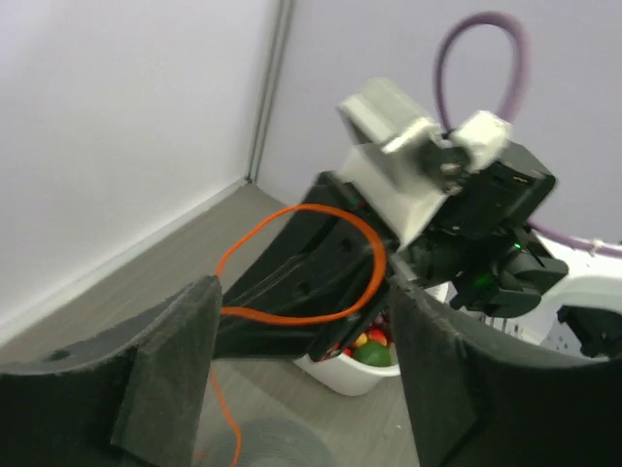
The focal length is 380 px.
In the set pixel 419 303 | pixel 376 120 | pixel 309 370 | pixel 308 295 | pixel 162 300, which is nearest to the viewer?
pixel 419 303

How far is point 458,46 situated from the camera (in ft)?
2.299

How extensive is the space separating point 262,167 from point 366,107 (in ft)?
3.057

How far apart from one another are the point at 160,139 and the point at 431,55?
544 millimetres

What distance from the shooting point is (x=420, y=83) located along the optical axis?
0.767m

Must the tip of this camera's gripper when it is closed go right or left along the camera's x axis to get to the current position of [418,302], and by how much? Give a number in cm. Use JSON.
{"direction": "right", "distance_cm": 3.4}

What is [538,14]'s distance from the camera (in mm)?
623

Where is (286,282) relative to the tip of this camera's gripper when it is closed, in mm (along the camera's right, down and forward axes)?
(-10, 7, 52)

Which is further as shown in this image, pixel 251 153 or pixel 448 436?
pixel 251 153

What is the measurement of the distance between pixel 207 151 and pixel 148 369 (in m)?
0.855

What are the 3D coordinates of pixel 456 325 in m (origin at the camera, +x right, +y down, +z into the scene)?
(0.035, 0.022, 0.091)

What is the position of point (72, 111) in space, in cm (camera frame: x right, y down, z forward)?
(-34.2, -17.7, 53.9)

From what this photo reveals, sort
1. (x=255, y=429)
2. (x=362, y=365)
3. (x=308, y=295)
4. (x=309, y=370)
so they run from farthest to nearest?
(x=309, y=370) → (x=362, y=365) → (x=255, y=429) → (x=308, y=295)

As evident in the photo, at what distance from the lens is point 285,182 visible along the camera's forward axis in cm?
106.4

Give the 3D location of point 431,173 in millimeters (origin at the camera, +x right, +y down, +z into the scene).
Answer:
(55, -29, 177)

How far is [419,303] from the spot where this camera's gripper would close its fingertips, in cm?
5.3

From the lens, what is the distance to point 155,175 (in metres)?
0.766

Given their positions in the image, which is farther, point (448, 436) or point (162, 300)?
point (162, 300)

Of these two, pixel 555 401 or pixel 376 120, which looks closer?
pixel 555 401

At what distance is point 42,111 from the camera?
0.503 m

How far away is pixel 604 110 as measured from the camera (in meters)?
0.639

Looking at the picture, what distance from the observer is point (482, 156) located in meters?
0.175

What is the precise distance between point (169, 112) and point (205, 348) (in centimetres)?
68.1

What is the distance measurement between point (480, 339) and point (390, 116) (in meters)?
0.112

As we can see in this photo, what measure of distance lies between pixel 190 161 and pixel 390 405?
64.5 centimetres

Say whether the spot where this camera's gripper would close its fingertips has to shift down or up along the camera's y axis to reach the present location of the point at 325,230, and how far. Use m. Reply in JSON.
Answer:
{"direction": "up", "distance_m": 0.021}

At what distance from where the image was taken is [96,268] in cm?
74.3
